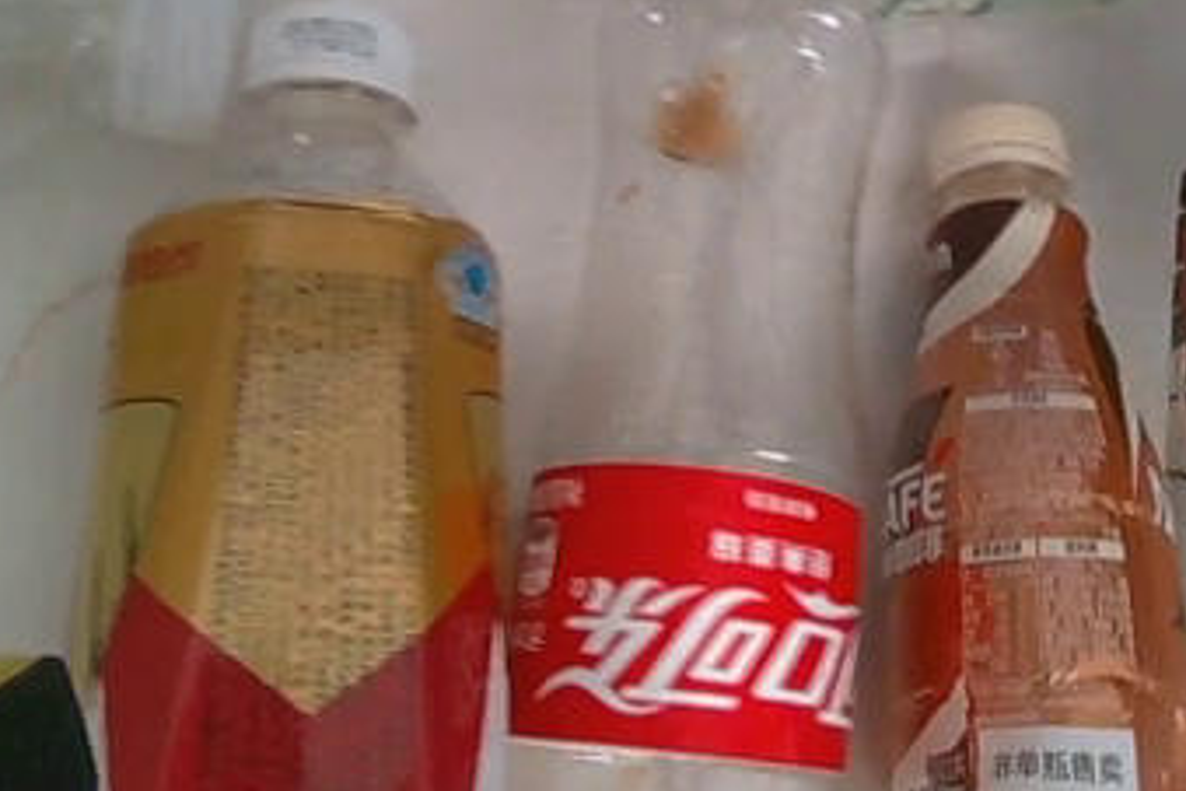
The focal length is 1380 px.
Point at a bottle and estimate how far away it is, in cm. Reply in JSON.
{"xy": [683, 624], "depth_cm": 22.0}
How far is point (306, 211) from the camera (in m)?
0.219
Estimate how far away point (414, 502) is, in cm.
21.0
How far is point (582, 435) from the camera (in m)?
0.250
